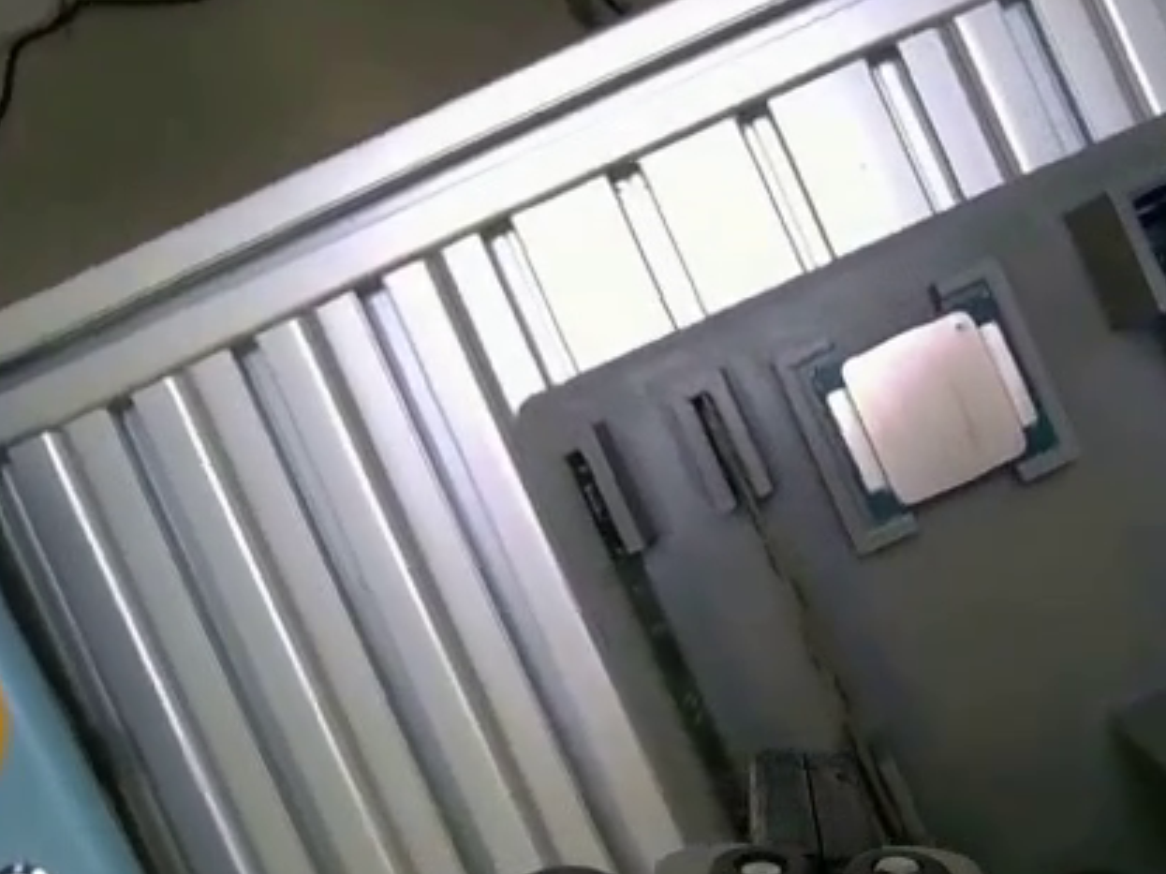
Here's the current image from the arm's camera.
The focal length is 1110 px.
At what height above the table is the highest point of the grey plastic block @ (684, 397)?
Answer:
34 mm.
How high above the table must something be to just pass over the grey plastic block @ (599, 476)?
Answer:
32 mm.
